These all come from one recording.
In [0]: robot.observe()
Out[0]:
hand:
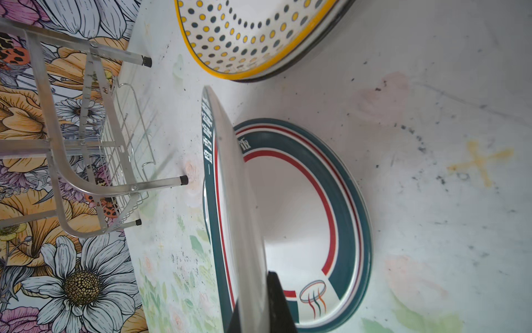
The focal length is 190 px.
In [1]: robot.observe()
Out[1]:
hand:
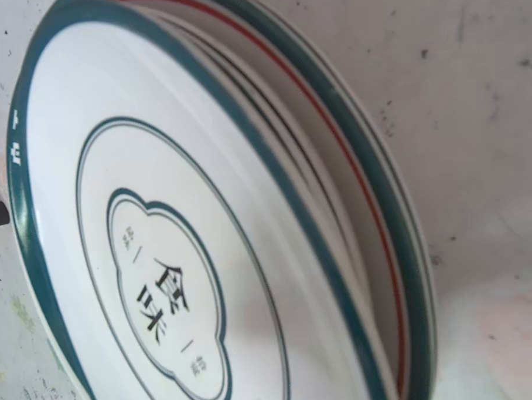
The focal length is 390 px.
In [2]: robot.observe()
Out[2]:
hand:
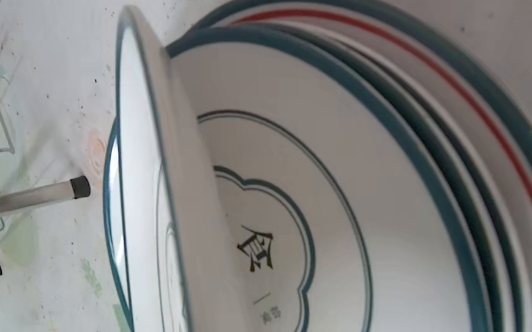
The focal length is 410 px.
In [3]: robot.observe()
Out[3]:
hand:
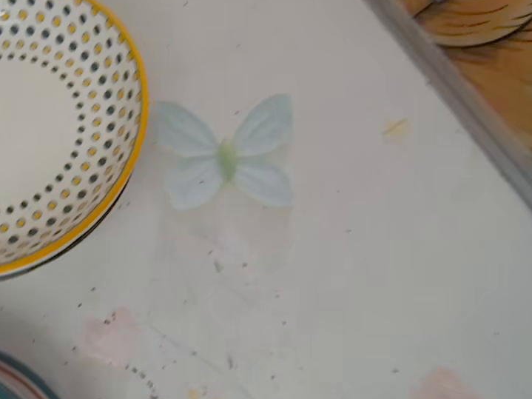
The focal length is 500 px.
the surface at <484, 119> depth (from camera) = 0.472 meters
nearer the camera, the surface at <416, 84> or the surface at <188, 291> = the surface at <188, 291>
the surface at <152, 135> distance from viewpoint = 0.354 meters
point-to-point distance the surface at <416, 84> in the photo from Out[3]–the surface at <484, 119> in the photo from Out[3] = 0.090 meters
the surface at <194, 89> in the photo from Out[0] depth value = 0.283 meters
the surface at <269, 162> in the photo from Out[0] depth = 0.184 meters
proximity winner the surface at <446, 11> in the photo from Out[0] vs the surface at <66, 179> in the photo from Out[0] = the surface at <446, 11> in the photo from Out[0]
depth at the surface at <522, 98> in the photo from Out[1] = 0.094 meters
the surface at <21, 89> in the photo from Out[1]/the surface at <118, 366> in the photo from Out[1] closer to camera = the surface at <21, 89> in the photo from Out[1]
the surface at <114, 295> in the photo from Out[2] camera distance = 0.320 meters
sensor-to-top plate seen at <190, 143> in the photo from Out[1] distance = 0.100 meters
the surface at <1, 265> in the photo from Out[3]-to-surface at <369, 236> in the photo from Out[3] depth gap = 0.114 meters
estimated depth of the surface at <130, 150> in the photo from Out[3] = 0.283 meters
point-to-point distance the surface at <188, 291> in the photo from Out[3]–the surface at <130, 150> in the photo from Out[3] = 0.093 meters
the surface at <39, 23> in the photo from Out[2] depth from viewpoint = 0.313 meters
